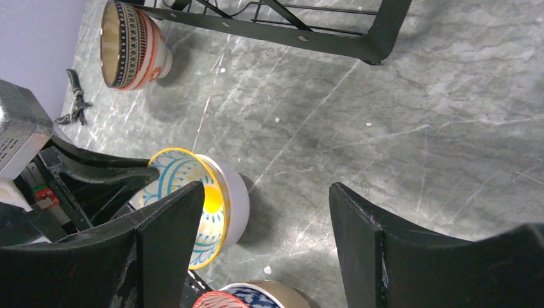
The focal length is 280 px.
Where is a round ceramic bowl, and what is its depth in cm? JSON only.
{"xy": [225, 172], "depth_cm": 28.4}
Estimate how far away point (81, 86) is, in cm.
61.2
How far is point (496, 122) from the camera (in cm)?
19.3
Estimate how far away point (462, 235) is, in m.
0.20
